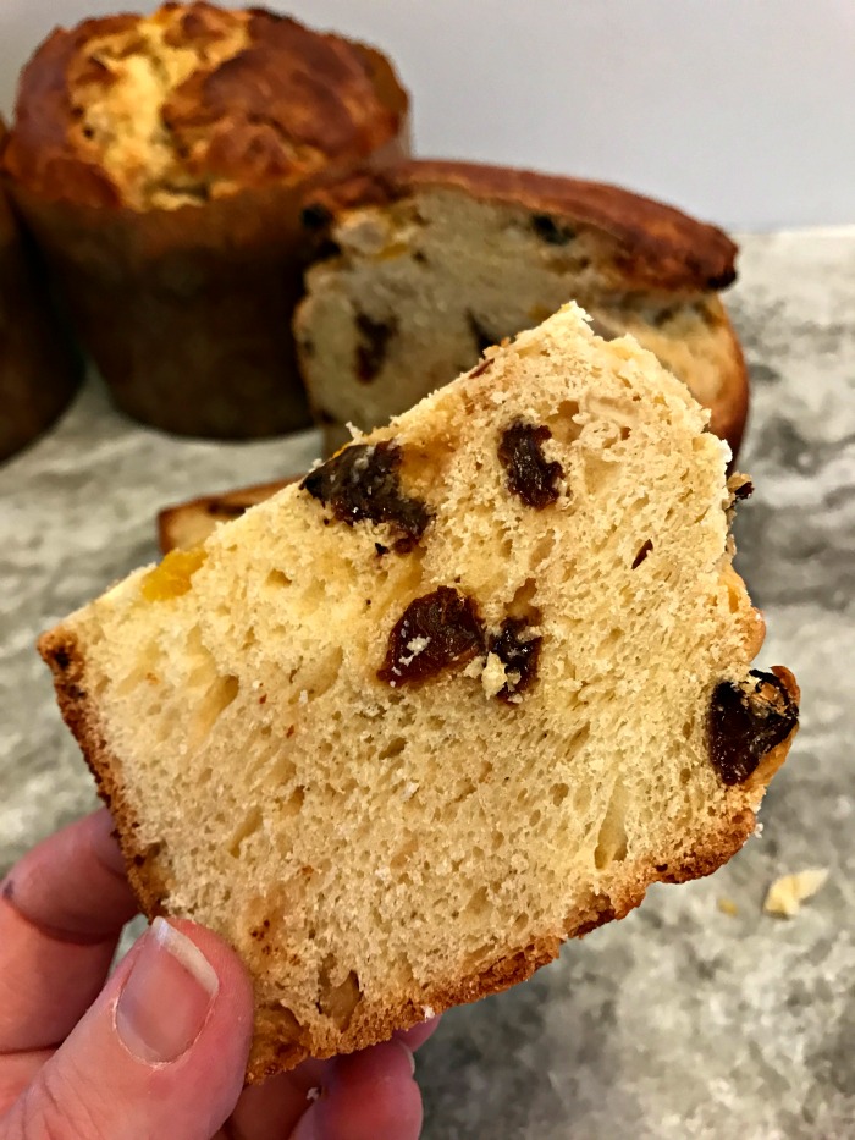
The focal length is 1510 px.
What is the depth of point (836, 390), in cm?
37.7
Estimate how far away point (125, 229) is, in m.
0.335
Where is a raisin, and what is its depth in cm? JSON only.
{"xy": [369, 491], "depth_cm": 19.1}
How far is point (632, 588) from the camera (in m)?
0.185
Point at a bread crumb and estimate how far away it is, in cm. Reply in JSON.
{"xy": [794, 891], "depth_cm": 27.5}
